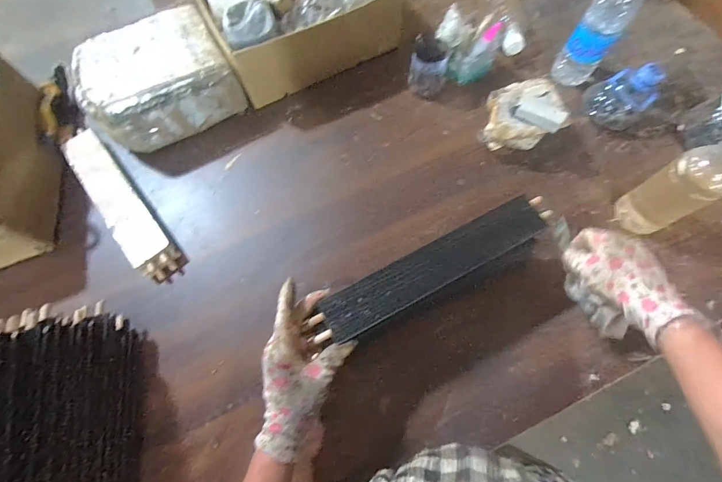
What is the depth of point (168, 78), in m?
0.559
